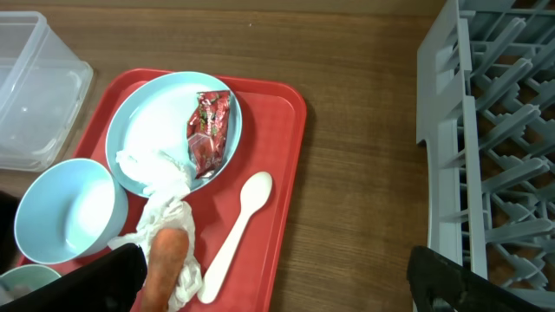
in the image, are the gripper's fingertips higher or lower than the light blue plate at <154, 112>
lower

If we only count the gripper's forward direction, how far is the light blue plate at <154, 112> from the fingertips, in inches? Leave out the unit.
12.4

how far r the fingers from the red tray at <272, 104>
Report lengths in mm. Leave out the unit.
307

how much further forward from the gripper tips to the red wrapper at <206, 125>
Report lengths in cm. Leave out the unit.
27.2

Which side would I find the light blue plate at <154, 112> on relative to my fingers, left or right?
left

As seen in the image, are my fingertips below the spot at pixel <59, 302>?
no

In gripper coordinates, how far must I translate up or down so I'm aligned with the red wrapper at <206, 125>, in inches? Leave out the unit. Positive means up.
-1.7

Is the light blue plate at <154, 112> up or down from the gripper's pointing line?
down

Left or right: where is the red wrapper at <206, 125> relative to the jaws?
left

